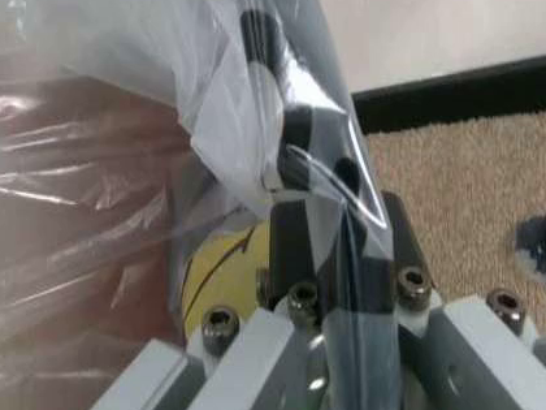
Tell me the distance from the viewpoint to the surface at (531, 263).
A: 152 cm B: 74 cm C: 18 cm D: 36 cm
D: 36 cm

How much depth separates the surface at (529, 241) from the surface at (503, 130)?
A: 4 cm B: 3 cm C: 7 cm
C: 7 cm

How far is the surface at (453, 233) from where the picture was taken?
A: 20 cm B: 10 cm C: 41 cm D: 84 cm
C: 41 cm

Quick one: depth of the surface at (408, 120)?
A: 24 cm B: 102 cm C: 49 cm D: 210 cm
C: 49 cm

